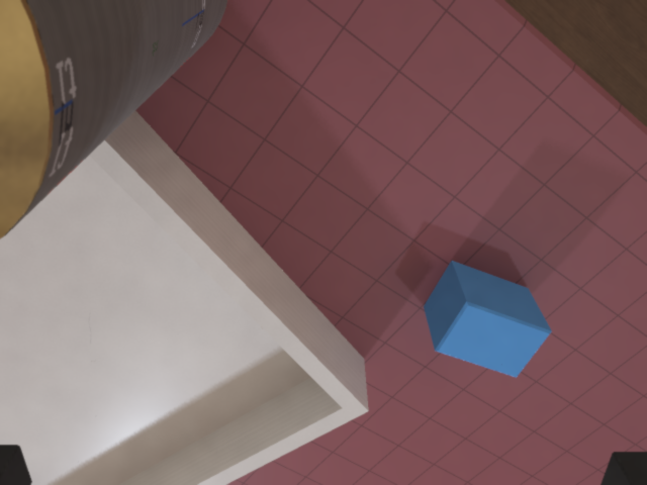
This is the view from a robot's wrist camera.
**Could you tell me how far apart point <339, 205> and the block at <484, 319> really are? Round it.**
Around 7 centimeters, point to point.

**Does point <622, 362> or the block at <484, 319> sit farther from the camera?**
point <622, 362>

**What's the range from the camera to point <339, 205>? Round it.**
I'd say 21 centimeters.

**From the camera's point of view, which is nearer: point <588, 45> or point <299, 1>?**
It looks like point <299, 1> is nearer.

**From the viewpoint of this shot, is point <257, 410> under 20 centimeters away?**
no

